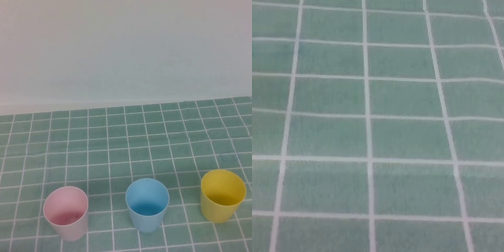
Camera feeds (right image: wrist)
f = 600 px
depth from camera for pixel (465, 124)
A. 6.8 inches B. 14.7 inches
B
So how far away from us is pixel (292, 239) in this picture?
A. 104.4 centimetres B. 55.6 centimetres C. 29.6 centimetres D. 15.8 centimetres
C
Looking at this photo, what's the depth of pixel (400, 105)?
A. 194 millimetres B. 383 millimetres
B
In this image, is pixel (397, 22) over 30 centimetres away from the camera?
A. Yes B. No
A
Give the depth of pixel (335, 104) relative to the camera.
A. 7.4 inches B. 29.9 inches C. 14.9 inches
C
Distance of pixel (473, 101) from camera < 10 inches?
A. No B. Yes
A
